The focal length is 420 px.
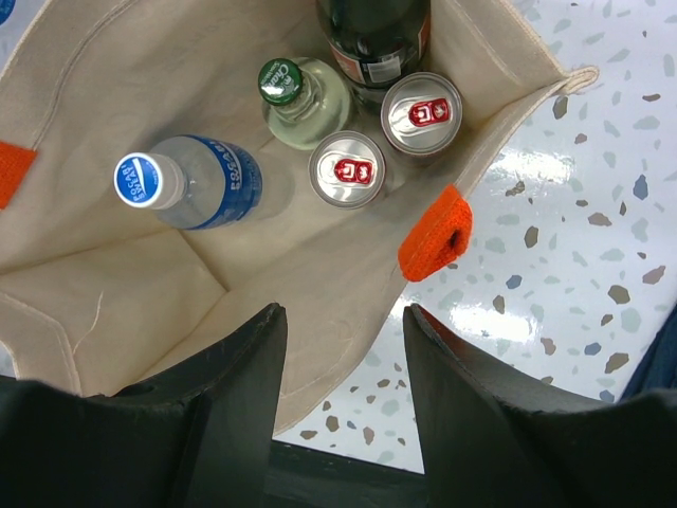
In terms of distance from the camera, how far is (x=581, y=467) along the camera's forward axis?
4.2cm

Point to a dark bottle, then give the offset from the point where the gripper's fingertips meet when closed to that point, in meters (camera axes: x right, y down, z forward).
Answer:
(376, 32), offset (0.016, -0.130, 0.054)

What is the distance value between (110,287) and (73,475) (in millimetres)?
274

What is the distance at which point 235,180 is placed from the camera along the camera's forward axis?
0.903ft

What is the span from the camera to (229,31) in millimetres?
246

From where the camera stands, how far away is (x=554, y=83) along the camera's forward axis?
0.14 m

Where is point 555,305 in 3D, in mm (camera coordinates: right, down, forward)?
(202, 43, 399)

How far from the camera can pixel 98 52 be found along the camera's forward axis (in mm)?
203

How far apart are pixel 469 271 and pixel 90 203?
1.054ft

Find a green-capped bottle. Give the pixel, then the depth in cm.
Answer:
(297, 95), 24.2 cm

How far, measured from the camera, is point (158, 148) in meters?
0.26

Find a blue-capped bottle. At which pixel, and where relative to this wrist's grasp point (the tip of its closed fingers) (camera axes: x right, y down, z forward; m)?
(191,183), offset (-0.090, -0.063, 0.097)

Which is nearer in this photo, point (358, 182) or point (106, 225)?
point (358, 182)

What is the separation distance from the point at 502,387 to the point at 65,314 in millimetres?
251

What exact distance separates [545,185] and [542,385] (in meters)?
0.35

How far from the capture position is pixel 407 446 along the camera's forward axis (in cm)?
44.3

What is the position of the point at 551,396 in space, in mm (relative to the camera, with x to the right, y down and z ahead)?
(34, 22, 68)

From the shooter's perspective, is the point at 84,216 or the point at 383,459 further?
the point at 383,459

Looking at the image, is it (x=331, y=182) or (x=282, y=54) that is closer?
(x=331, y=182)

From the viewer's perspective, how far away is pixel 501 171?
0.39m
